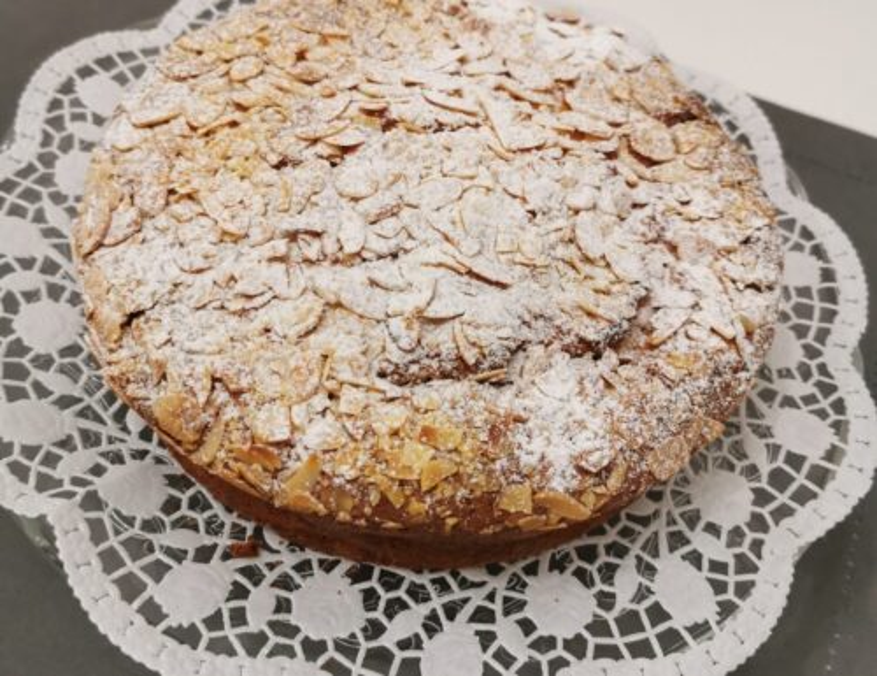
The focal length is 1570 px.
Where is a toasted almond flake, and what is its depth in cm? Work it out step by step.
Pixel: (562, 504)
Endpoints: (534, 496), (590, 515)
Size in the image = √((590 − 534)² + (515 − 496)²) = 59 px
Physical size ≈ 1.9 cm
Depth = focal length × physical size ÷ size in the image = 1570 × 1.9 ÷ 59 = 50.6 cm
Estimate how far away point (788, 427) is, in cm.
57.3
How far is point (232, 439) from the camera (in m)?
0.500
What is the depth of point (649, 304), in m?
0.541
